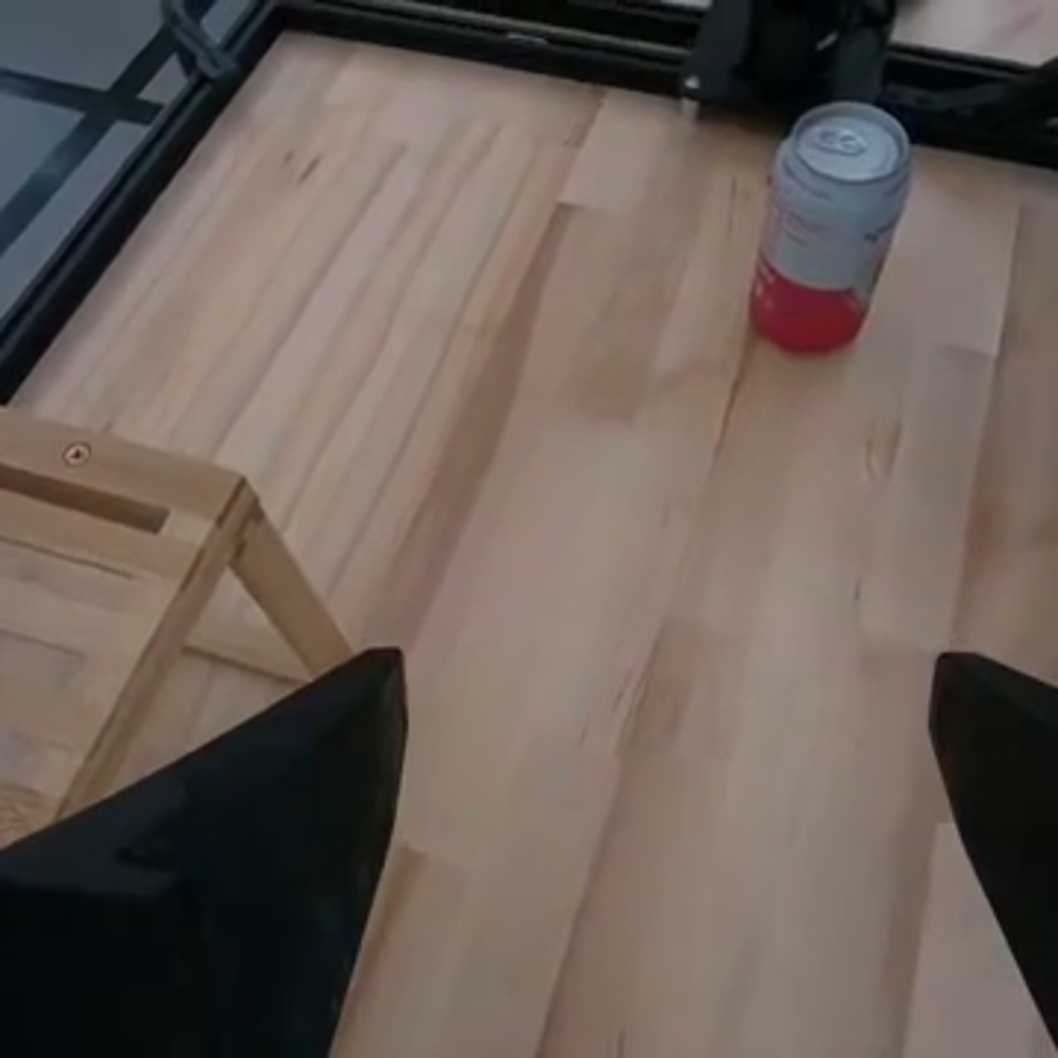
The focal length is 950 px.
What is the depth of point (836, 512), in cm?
49.4
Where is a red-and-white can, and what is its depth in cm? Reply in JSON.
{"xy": [841, 166], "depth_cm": 44.3}
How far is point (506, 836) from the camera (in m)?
0.41
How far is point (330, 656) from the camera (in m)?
0.42
